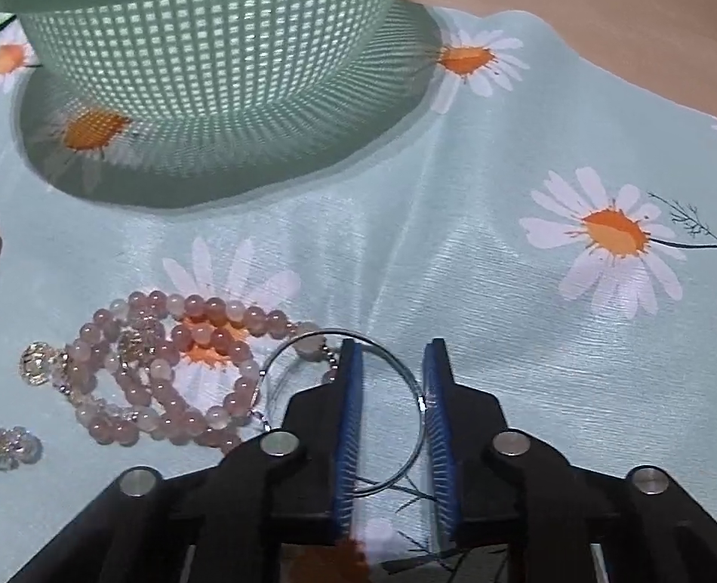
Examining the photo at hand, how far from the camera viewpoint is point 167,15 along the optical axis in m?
0.103

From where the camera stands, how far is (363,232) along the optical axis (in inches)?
5.45

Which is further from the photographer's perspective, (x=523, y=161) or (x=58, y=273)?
(x=523, y=161)

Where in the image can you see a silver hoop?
[303,351]

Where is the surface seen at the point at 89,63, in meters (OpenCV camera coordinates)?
(-0.088, -0.070, 0.117)

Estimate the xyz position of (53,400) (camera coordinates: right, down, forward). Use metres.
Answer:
(-0.083, 0.032, 0.105)

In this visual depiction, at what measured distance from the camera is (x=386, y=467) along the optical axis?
10.7cm

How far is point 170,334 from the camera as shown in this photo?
4.73 inches

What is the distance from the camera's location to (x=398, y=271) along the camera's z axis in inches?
5.21

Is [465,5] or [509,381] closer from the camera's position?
[509,381]

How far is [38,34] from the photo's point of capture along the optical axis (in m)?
0.105

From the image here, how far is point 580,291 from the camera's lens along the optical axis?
12.6 centimetres

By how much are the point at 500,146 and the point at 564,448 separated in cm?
10.4

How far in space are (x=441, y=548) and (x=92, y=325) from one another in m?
0.109

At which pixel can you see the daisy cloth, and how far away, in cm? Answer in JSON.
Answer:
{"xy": [650, 343], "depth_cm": 11.8}

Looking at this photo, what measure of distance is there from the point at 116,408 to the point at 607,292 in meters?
0.141

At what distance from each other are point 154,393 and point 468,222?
10.3cm

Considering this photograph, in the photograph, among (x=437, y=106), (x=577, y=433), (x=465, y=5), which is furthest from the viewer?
(x=465, y=5)

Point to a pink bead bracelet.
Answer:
(160, 381)

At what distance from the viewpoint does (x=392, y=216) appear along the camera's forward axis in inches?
5.55
